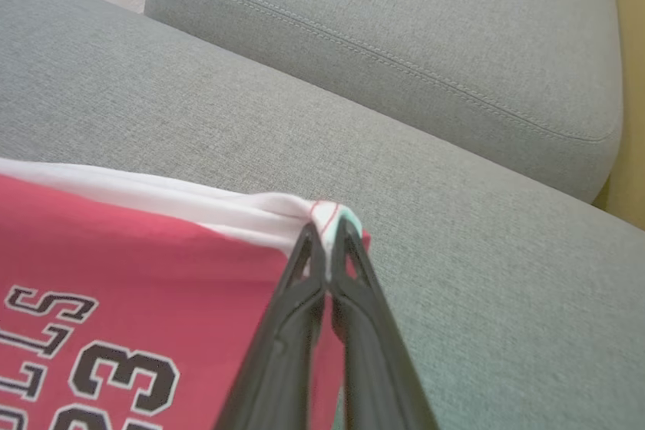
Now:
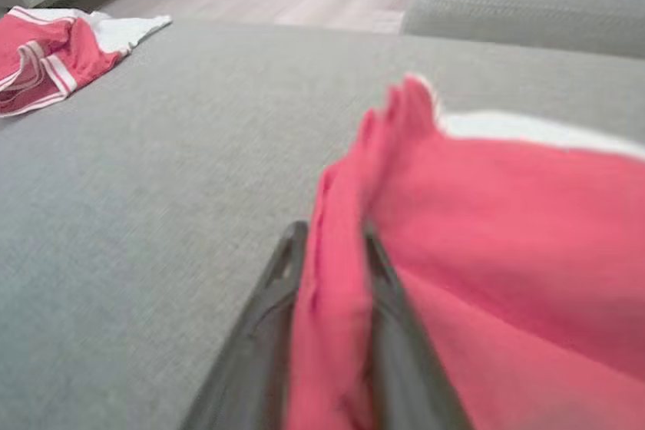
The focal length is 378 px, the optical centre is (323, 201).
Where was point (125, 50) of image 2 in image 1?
out of view
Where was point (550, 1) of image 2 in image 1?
[274, 0]
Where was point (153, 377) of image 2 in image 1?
out of view
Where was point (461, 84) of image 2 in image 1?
[74, 81]
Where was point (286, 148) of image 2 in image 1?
out of view
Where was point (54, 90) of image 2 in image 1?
out of view
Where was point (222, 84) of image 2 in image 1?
out of view
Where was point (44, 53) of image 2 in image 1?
out of view
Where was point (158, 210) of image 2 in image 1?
out of view
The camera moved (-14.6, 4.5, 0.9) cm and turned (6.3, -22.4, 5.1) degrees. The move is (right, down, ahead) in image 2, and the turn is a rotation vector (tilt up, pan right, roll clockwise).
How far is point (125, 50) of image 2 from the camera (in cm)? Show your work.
Same point in image 1: out of view, so can't triangulate
Estimated depth ≈ 40.9 cm
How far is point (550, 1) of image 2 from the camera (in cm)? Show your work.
Same point in image 1: (274, 0)
Lens distortion: small
Without the rotation = (274, 0) rotated by (-6.3, 22.4, -5.1) degrees = (407, 46)
Disparity in x = 407 - 550 = -143 px
Pixels from centre = 407 - 323 = 84 px
Depth = (focal length × move right - pixels from centre × move ahead) / disparity = (378 × (-14.6) - 84 × 0.9) / (-143) = (-5518.8 - 75.6) / (-143) = -5594.4 / (-143) = 39.1 cm
